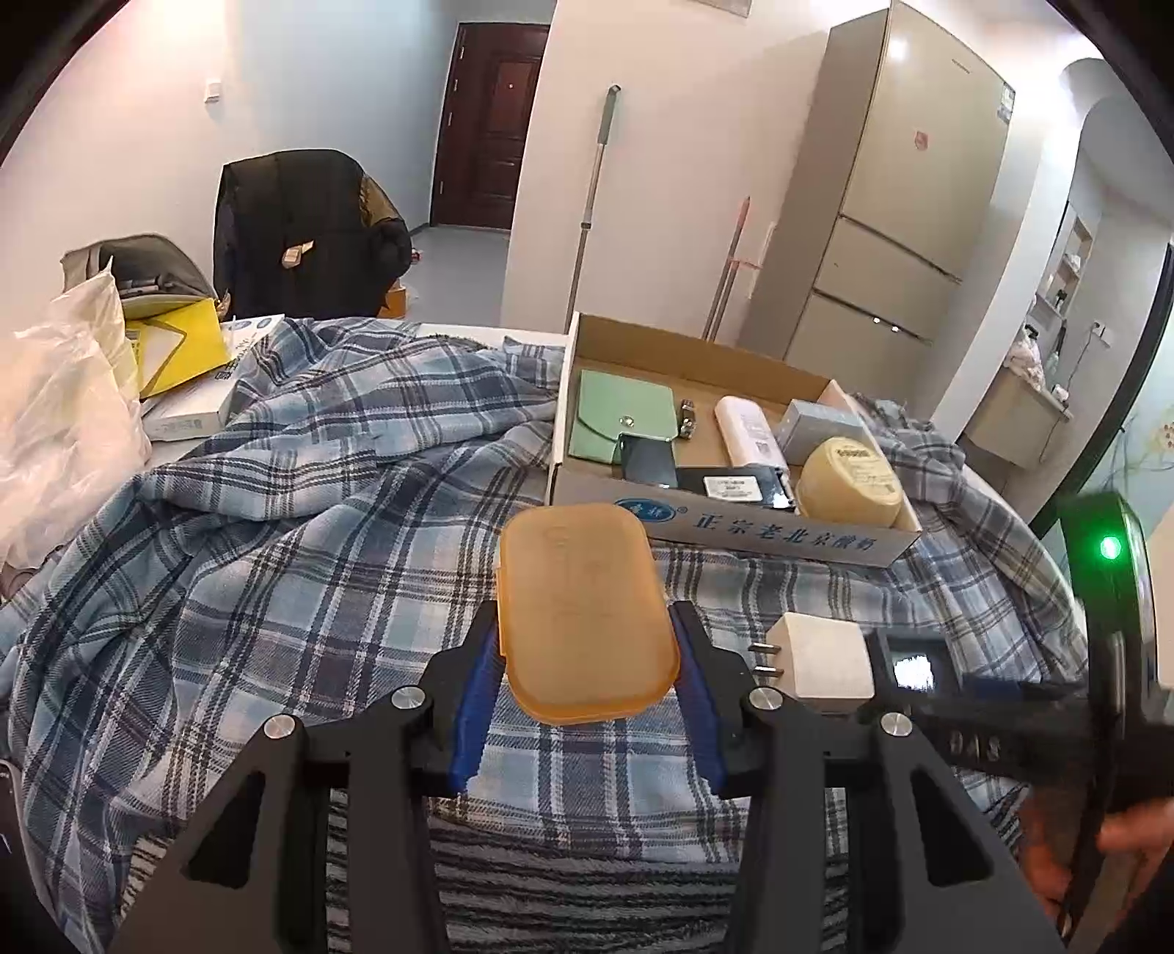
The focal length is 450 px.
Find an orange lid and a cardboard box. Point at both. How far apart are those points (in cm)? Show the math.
Orange lid: at (585, 627), depth ~ 10.3 cm
Cardboard box: at (703, 372), depth ~ 36.1 cm
Difference in the image plane ~ 16.7 cm
Depth difference = 36.1 - 10.3 = 25.8 cm
Distance = sqrt(difference in the image plane**2 + depth difference**2) = sqrt(16.7**2 + 25.8**2) = 30.7 cm
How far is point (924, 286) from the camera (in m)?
0.99
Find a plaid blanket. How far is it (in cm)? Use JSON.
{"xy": [295, 564], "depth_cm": 17.0}
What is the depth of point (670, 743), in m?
0.16
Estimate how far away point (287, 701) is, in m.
0.14
